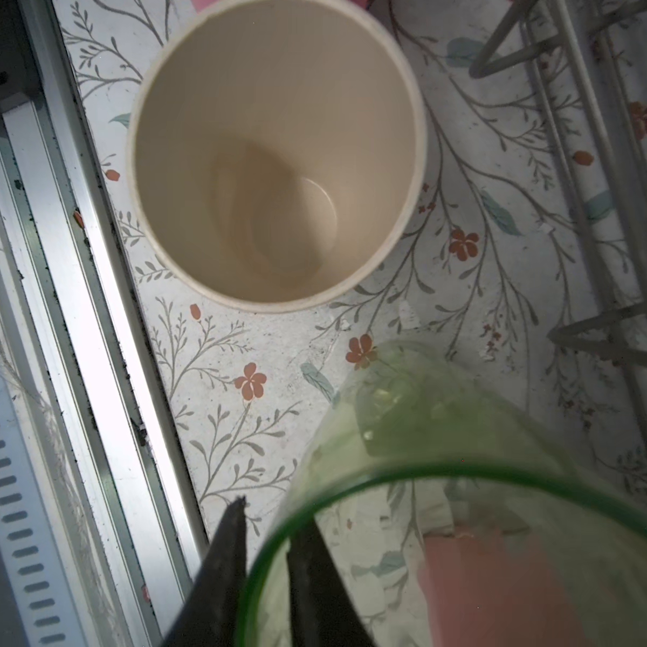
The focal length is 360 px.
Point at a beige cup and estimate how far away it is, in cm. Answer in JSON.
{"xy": [273, 169], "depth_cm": 18.2}
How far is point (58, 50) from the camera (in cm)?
21.2
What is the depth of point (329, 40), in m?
0.099
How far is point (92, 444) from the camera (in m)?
0.223
